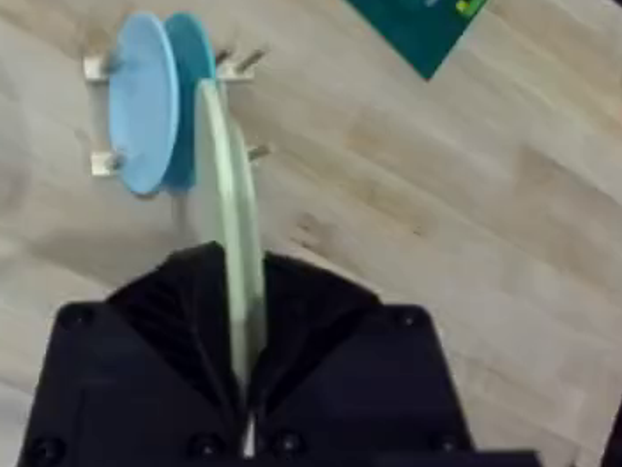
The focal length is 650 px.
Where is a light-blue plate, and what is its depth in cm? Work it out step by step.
Pixel: (145, 76)
Edge pixels: (144, 13), (144, 193)
Apparent span = 193 - 13 = 180 px
Real span ≈ 11.0 cm
Distance = focal length × real span / apparent span = 650 × 11.0 / 180 = 39.7 cm
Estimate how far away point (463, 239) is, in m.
0.567
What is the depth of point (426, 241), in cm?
55.5
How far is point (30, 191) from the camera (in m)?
0.450
